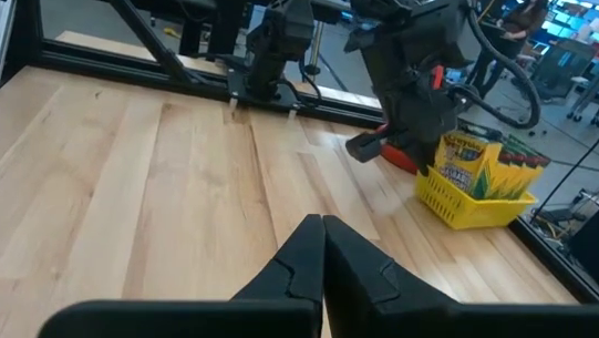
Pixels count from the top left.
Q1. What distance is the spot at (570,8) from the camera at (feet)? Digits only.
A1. 13.6

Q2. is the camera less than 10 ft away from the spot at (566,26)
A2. No.

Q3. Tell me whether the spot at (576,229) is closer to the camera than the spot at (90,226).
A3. No.

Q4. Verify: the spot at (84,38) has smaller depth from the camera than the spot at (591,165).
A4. Yes.

